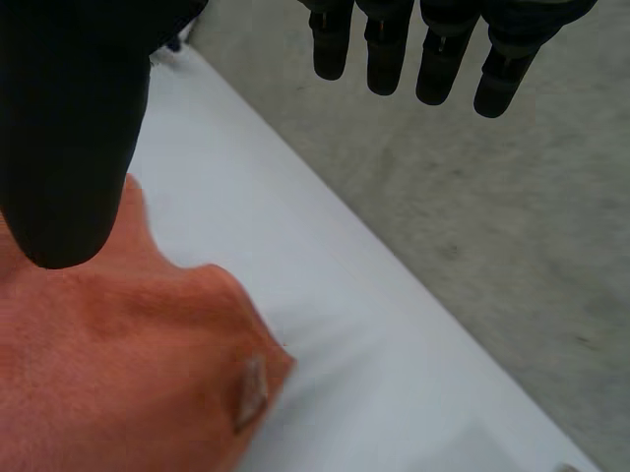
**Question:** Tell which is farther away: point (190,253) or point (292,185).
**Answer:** point (292,185)

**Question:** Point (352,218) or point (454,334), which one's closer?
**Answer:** point (454,334)

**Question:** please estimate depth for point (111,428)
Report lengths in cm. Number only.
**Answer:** 21.1

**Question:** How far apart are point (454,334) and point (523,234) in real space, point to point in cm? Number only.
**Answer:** 17.3

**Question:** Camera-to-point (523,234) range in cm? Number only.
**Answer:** 54.7

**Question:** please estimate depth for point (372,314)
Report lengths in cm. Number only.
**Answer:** 45.9

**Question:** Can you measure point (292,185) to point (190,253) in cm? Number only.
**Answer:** 29.9

